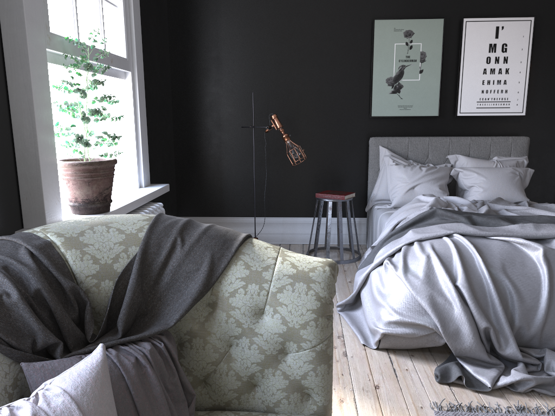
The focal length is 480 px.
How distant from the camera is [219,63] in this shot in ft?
18.3

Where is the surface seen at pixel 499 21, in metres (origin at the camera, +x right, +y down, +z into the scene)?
(2.44, -2.15, 5.27)

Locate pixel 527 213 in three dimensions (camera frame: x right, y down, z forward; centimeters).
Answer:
(212, -3, 408)

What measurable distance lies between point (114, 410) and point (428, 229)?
2.79m

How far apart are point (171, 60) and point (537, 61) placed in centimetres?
415

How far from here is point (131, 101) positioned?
161 inches

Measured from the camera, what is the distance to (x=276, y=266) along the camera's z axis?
185cm

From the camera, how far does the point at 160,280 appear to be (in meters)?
1.75

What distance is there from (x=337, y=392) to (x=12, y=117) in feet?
7.59

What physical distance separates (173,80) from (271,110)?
1.19 metres

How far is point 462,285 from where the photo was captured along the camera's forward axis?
2990 millimetres

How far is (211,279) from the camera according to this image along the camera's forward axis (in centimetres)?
177

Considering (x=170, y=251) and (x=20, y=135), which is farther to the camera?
(x=20, y=135)

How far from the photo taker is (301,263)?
188cm

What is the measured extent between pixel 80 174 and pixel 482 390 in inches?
105

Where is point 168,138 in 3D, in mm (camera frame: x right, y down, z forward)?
(-1261, -915, 5547)

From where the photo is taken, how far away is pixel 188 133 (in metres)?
5.75

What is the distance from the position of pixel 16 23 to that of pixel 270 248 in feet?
5.90

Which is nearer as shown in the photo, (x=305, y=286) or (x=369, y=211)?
(x=305, y=286)

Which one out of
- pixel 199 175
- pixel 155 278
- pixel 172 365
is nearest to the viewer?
pixel 172 365

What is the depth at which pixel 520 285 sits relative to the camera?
3.05 meters

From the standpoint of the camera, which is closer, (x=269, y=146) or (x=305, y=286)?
(x=305, y=286)

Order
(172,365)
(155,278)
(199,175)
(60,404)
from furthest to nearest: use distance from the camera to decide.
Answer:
(199,175)
(155,278)
(172,365)
(60,404)
